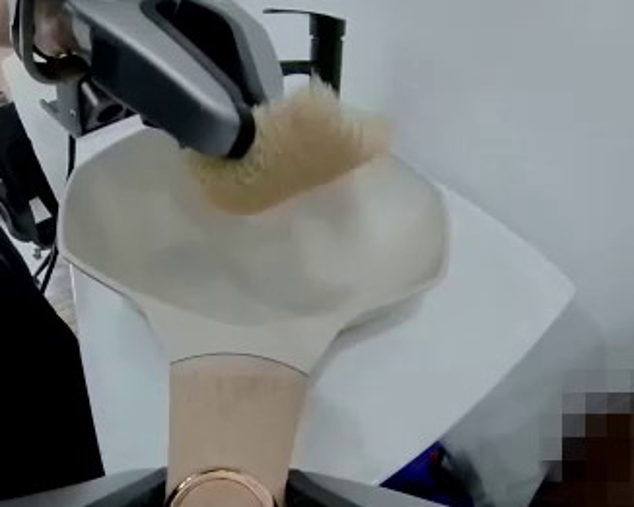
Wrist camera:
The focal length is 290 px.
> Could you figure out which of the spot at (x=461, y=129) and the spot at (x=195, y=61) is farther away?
the spot at (x=461, y=129)
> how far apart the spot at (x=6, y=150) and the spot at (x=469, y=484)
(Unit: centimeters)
approximately 214.0 cm
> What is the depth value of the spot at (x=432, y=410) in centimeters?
approximately 15.1 cm
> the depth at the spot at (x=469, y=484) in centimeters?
approximately 42.9 cm
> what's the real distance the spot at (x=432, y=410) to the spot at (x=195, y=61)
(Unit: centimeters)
approximately 19.9 cm
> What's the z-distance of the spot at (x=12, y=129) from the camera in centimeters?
approximately 96.7 cm
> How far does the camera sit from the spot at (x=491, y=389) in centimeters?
approximately 16.6 cm
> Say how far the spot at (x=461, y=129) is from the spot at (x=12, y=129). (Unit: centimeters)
approximately 178.4 cm
